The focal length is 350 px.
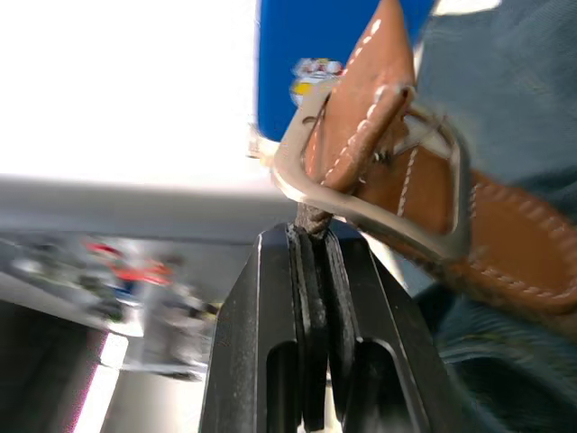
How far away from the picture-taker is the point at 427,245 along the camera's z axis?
68 millimetres

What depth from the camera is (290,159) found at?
74 millimetres

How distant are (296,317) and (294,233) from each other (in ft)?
0.074

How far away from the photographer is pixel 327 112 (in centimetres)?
8.1

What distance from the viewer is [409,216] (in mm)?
72

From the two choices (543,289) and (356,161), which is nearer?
(356,161)

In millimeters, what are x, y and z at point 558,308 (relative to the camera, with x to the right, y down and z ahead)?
(64, 23, 83)

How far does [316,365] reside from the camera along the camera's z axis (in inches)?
2.40

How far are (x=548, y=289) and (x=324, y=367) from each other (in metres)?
0.062

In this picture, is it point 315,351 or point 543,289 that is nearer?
point 315,351

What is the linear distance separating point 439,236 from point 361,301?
23mm

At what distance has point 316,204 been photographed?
0.064m

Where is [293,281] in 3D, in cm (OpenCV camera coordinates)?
(0.1, 1.3, 6.6)

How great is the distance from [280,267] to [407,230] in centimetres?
2.5

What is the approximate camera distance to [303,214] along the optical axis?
80mm

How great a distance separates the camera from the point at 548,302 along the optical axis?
8.3 cm

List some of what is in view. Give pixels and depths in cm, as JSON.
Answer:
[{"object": "buckle", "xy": [360, 214], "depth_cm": 6.5}]

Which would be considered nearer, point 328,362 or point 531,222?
point 328,362
